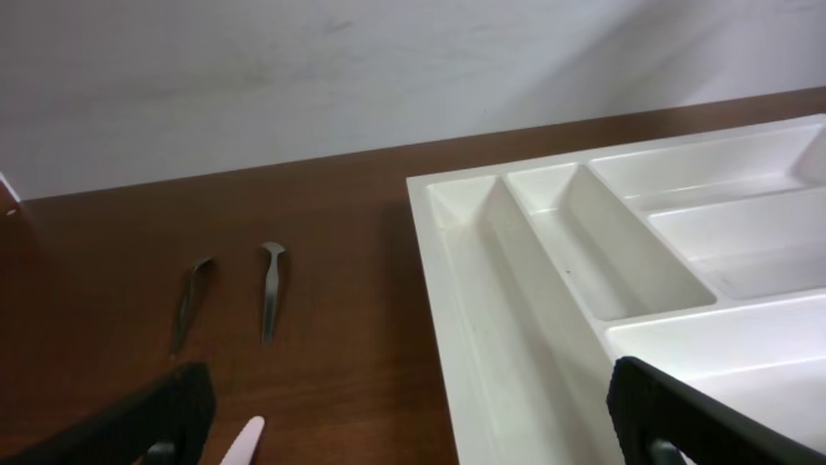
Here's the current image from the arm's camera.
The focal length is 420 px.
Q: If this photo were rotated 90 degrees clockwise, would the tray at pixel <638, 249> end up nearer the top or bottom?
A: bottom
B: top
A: A
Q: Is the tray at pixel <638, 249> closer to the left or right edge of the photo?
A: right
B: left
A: A
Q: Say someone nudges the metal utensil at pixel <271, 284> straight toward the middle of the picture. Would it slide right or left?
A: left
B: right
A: B
